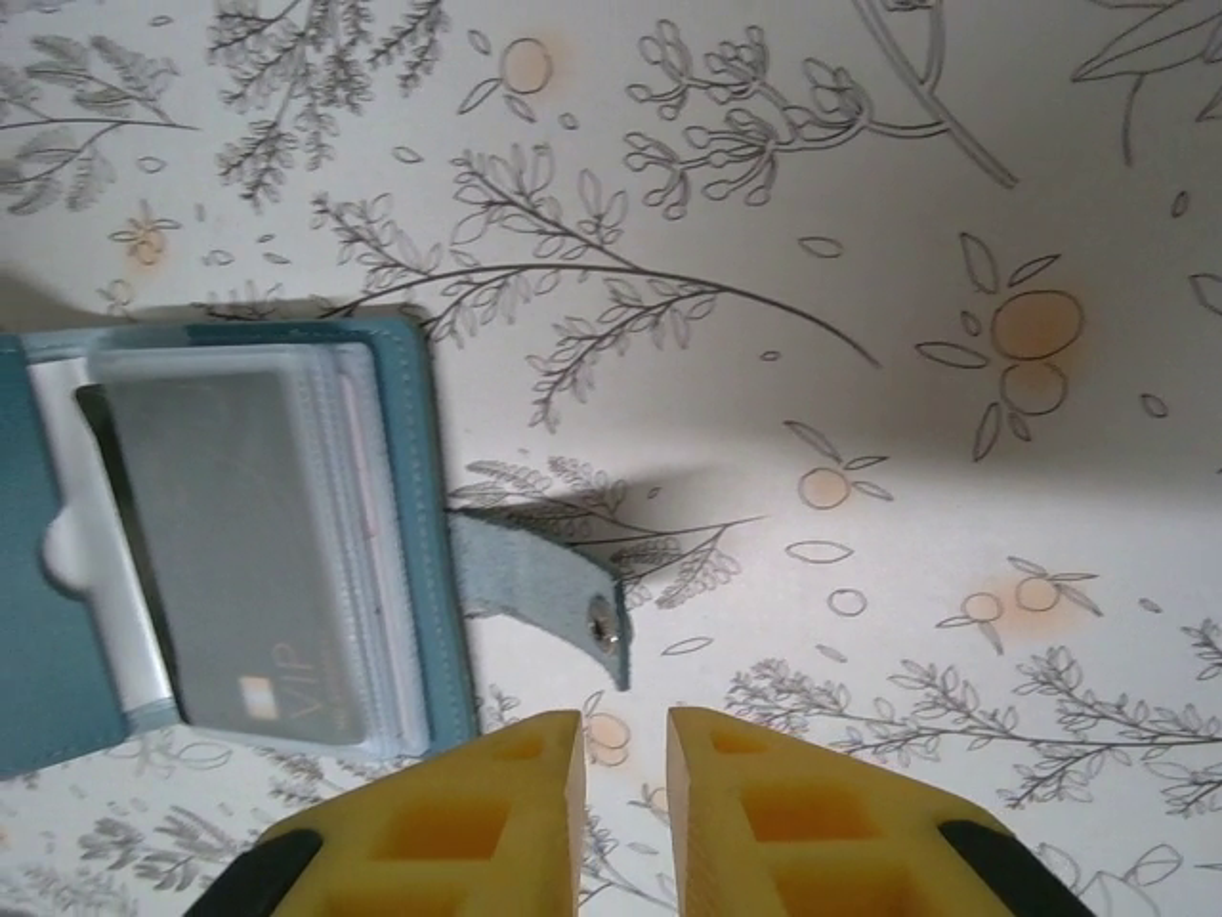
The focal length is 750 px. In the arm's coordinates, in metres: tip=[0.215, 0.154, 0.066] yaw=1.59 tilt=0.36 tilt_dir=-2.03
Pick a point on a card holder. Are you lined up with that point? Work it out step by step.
Card holder: pixel (35, 633)
Where the gripper would land: (713, 565)
Offset right in the image ≈ -0.158 m
Offset up in the image ≈ -0.025 m
Image right, in the arm's axes = (cos(yaw), sin(yaw)) = (cos(1.59), sin(1.59)) = (-0.019, 1.000)
Image up, in the arm's axes = (-sin(yaw), cos(yaw)) = (-1.000, -0.019)
Move = offset right * image right + offset up * image up = -0.158 * (-0.019, 1.000) + (-0.025) * (-1.000, -0.019) = (0.028, -0.158) m
New position = tip + move = (0.215, 0.154) + (0.028, -0.158) = (0.243, -0.004) m
Distance to move = sqrt(0.028^2 + (-0.158)^2) = 0.160 m
Lined up (within 0.02 m)? 0.160 >= 0.02, so no
